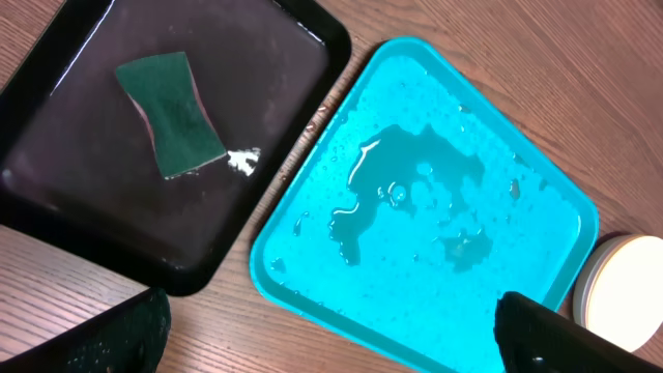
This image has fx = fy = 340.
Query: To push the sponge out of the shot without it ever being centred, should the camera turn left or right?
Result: right
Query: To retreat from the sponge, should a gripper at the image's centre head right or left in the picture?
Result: right
